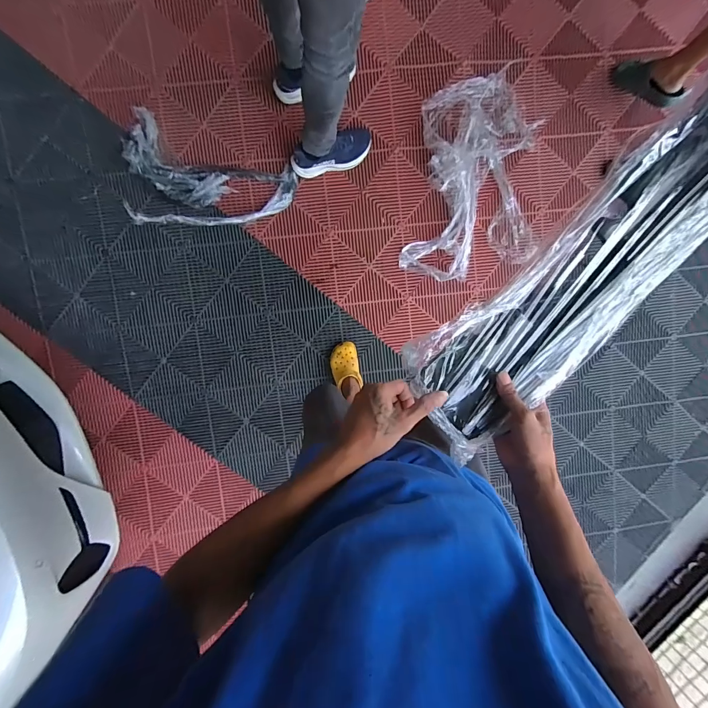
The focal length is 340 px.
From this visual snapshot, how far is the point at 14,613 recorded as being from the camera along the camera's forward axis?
2.839ft

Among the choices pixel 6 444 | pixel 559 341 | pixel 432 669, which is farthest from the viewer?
pixel 6 444

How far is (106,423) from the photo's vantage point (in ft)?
4.67

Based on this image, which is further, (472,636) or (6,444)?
(6,444)

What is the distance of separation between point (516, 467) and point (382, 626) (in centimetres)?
29.3

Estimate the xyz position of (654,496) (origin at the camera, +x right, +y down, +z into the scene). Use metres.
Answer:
(1.373, 0.653, 1.550)

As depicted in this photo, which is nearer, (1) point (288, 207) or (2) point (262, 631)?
(2) point (262, 631)

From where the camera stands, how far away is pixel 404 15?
1.28 metres

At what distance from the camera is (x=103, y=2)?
1.19 meters

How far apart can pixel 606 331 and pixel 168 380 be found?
145.1 centimetres

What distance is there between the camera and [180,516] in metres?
1.46

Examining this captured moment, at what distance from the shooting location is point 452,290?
1.38 meters

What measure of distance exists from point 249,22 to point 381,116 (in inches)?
22.16

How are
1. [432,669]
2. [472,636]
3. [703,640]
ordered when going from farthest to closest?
[703,640], [472,636], [432,669]

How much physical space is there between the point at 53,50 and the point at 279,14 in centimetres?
94.1

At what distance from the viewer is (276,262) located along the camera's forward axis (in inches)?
52.88

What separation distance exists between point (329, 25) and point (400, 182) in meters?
0.68

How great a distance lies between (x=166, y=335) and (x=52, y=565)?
2.593 ft

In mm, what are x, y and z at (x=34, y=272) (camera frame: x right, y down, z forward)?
(-1227, -312, 1304)

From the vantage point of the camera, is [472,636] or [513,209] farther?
[513,209]

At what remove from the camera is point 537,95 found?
53.10 inches

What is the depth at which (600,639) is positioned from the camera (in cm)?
32.0

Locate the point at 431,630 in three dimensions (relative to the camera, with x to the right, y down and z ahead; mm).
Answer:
(49, 174, 213)
